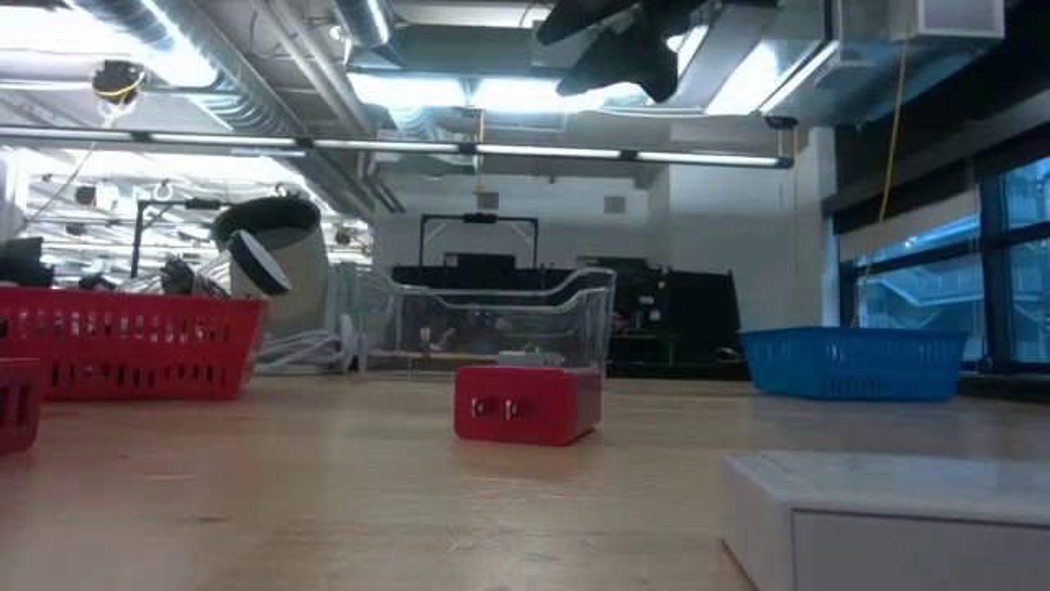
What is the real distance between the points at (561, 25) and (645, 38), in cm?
9.9
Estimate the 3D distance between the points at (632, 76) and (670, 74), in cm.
3.7
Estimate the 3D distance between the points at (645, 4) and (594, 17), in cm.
6.3
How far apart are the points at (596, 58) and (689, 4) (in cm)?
8.1
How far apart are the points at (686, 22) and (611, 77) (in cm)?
6.6
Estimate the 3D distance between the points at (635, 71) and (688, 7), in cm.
5.8
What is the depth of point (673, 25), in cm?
40.0
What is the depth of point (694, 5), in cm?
38.3
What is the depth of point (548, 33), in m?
0.363
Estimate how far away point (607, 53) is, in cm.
43.1
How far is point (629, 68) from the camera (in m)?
0.424
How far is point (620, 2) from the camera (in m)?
0.346
